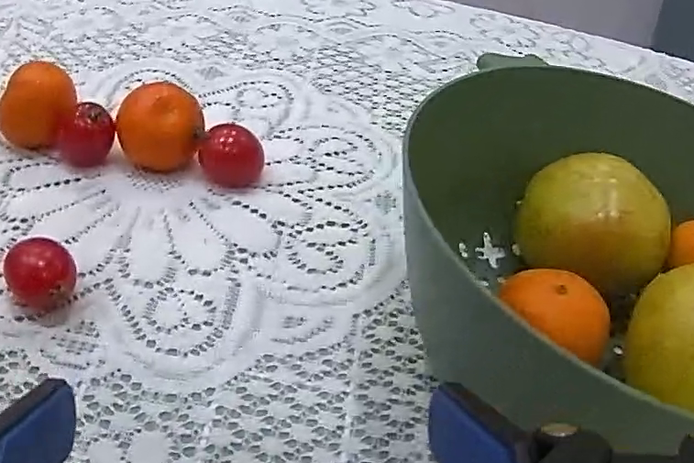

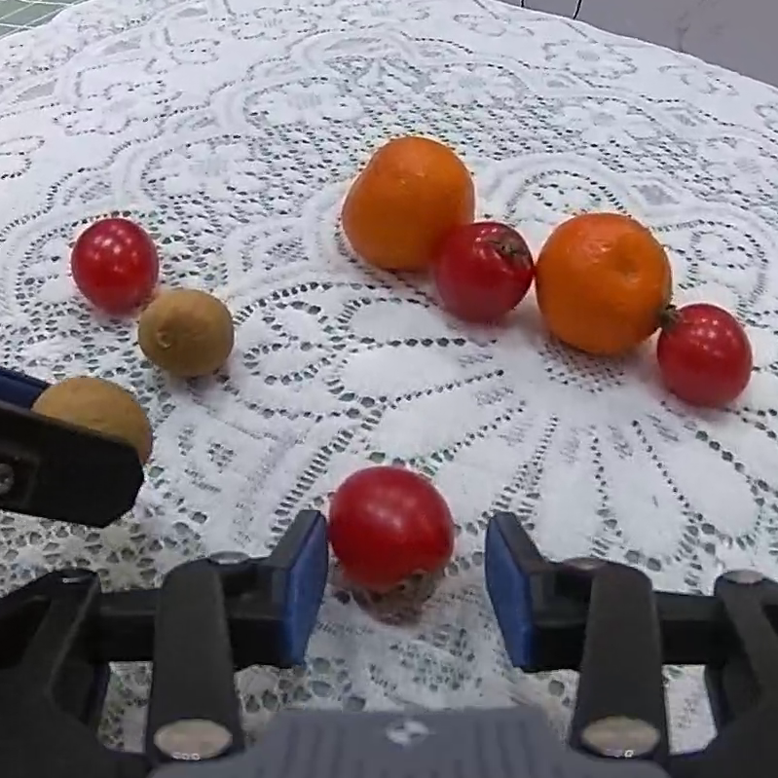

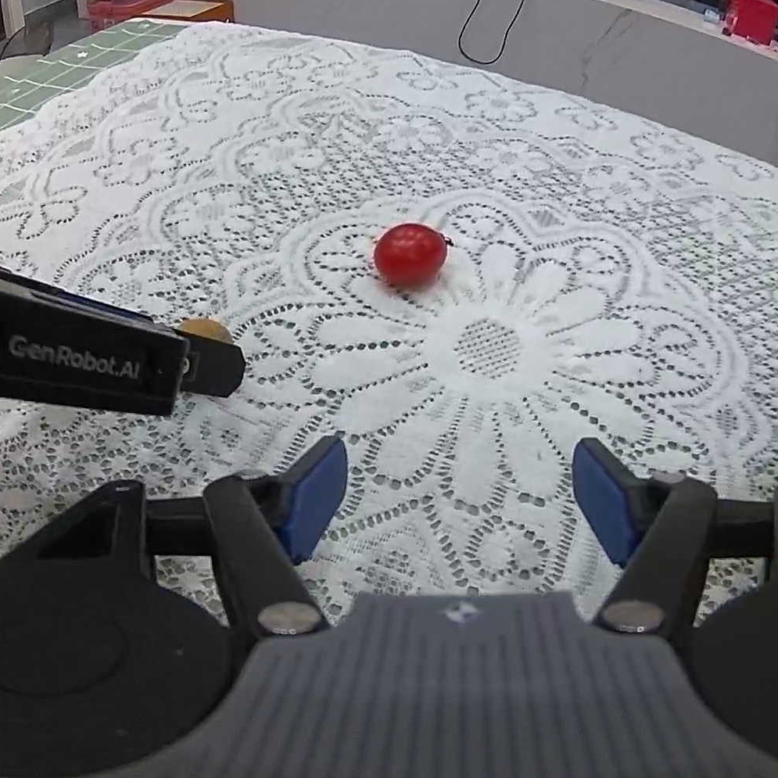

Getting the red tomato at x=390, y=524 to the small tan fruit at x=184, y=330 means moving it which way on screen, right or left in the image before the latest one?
Left
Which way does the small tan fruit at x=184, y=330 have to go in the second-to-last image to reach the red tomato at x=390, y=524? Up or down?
Down
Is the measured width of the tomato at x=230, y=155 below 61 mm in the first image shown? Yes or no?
Yes
